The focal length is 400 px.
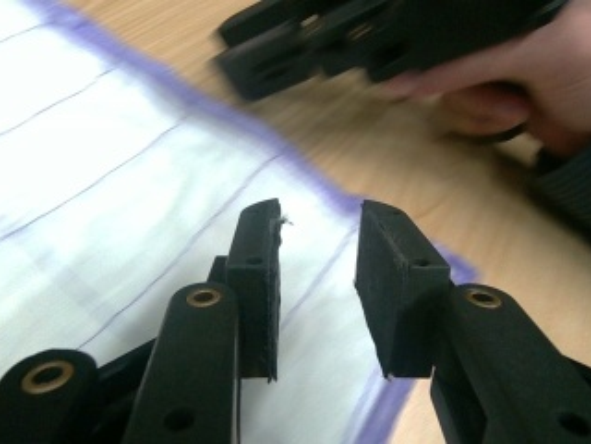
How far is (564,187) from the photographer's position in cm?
18.8

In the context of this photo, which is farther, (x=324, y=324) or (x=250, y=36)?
(x=250, y=36)

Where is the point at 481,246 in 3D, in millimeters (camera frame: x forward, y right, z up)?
(189, 86, -12)

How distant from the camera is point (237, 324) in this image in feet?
0.209

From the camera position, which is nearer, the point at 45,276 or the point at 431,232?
the point at 45,276

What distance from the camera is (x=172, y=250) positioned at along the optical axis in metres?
0.150

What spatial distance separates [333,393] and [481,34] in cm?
12.9

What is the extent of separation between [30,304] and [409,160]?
0.583 feet

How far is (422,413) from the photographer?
140 millimetres

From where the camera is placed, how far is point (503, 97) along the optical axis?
0.579ft

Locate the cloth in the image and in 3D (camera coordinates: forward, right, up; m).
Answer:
(74, 185), at (0.155, -0.087, 0.014)

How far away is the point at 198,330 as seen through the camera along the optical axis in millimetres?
60

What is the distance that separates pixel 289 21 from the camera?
0.581 feet

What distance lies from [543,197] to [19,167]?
25.1 centimetres

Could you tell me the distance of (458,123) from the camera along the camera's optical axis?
20.3 cm

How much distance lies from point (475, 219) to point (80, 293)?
0.575ft

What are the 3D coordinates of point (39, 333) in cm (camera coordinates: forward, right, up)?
(12.4, -8.1, -3.6)

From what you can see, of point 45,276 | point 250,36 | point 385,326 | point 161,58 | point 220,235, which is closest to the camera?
point 385,326
